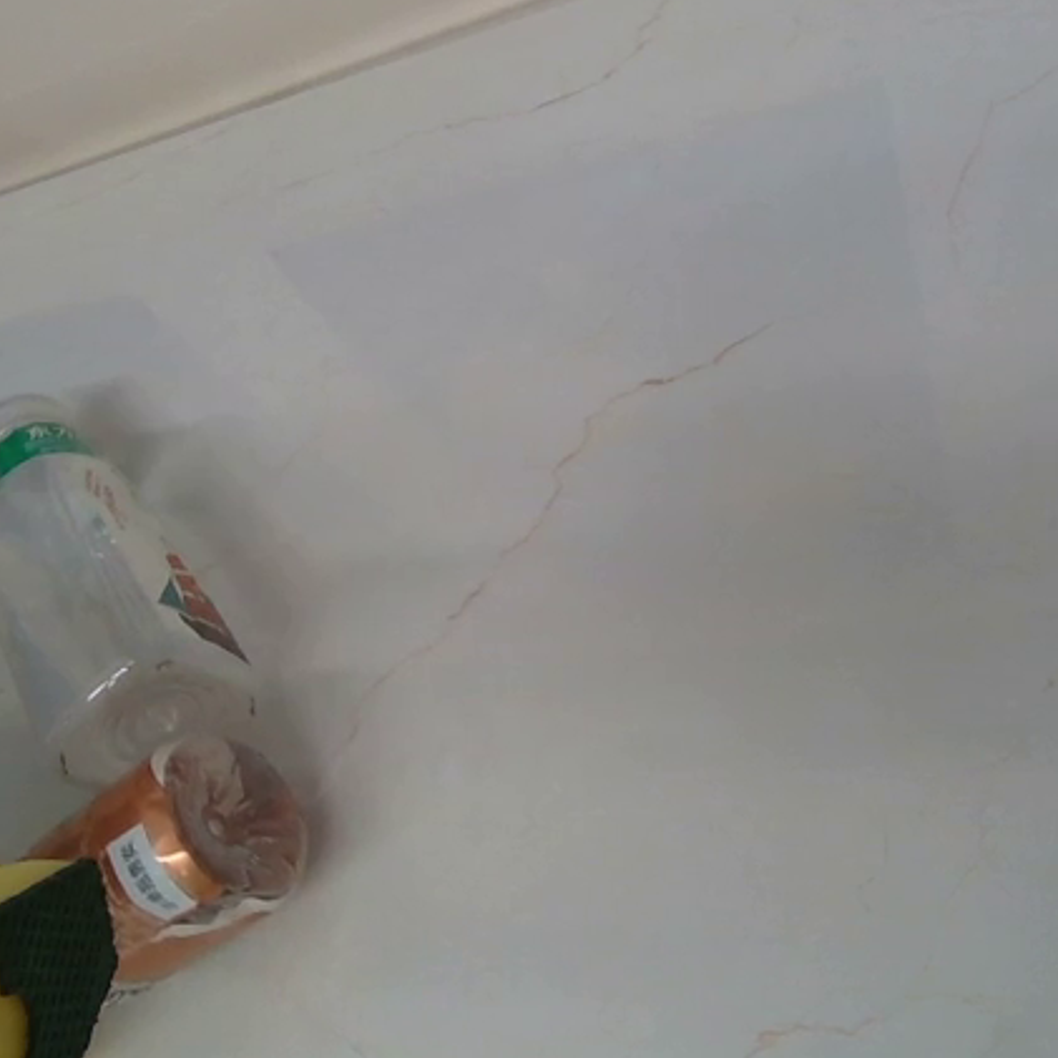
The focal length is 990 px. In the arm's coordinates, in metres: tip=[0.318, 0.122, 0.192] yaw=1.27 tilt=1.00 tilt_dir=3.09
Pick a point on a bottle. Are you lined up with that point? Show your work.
Bottle: pixel (126, 662)
Going straight down, the gripper lands at: (854, 1016)
Error right in the image ≈ -0.196 m
Error up in the image ≈ 0.098 m
Image right, in the arm's axes = (cos(yaw), sin(yaw)) = (cos(1.27), sin(1.27)) = (0.296, 0.955)
Image up, in the arm's axes = (-sin(yaw), cos(yaw)) = (-0.955, 0.296)
Move = error right * image right + error up * image up = -0.196 * (0.296, 0.955) + 0.098 * (-0.955, 0.296) = (-0.152, -0.158) m
Target = tip + move = (0.318, 0.122) + (-0.152, -0.158) = (0.166, -0.036) m
Length of the move = sqrt((-0.152)^2 + (-0.158)^2) = 0.219 m
Lined up (within 0.02 m)? 0.219 >= 0.02, so no
